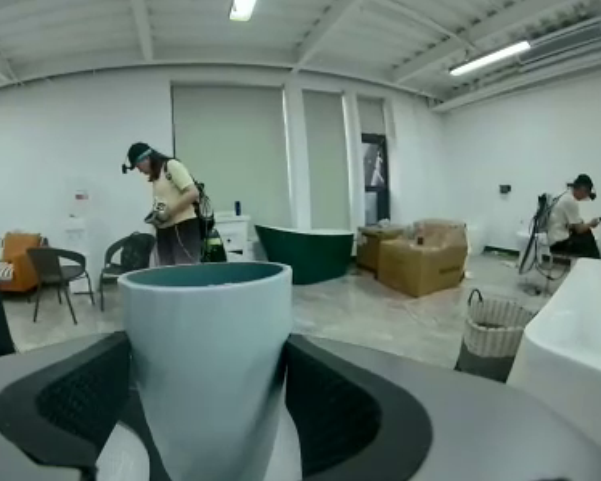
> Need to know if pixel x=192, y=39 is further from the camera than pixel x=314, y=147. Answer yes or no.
No.
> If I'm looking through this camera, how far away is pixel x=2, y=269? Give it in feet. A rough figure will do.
4
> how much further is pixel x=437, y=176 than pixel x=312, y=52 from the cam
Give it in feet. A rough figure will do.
6
